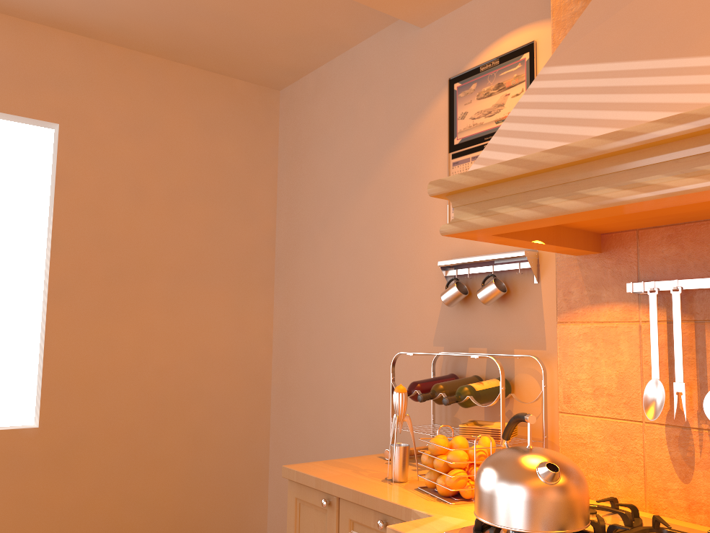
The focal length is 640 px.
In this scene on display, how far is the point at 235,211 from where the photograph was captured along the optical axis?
3.42 meters

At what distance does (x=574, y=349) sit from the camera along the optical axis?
71.0 inches

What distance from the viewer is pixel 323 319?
3113 millimetres

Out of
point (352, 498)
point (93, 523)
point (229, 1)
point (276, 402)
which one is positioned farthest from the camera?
point (276, 402)

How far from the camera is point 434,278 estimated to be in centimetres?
251

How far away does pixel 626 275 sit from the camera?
1.70 meters

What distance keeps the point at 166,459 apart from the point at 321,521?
1394 millimetres

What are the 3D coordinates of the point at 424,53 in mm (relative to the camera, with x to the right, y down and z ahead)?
(288, -888, 2663)

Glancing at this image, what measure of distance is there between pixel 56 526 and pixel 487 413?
6.40ft

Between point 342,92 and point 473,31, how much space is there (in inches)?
34.1

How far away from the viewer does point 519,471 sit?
131cm

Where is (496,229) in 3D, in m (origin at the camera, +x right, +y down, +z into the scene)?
(0.31, -0.08, 1.42)

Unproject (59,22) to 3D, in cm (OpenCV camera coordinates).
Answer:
(-134, -110, 290)

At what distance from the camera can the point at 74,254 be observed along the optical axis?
9.60 feet

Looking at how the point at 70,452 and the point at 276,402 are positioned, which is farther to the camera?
the point at 276,402

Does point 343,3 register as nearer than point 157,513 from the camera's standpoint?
Yes

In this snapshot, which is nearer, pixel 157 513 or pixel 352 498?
pixel 352 498

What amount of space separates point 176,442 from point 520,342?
1844mm

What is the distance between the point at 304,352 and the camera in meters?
3.23

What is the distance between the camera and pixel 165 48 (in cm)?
314

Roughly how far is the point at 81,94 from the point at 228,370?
1.52 metres

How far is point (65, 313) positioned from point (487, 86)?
2062 millimetres

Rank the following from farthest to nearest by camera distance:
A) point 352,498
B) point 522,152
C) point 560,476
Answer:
1. point 352,498
2. point 522,152
3. point 560,476
